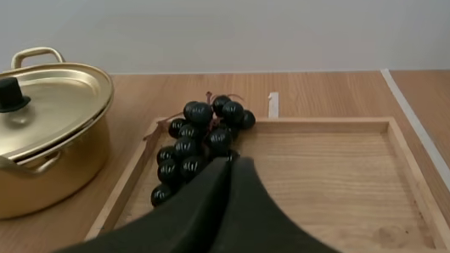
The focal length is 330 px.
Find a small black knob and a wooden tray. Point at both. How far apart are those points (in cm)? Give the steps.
Small black knob: pixel (9, 98), depth ≈ 28.7 cm
Wooden tray: pixel (344, 177), depth ≈ 30.1 cm
Offset in the image plane ≈ 30.6 cm
Depth offset = 30.1 - 28.7 = 1.4 cm
Distance = √(offset in the image plane² + depth offset²) = √(30.6² + 1.4²) = 30.6 cm
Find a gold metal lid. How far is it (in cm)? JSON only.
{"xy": [68, 92], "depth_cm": 32.6}
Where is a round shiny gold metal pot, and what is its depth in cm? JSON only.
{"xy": [32, 182], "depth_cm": 26.3}
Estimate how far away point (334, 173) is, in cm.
30.4
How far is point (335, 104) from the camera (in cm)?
42.0
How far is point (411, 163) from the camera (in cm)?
29.0
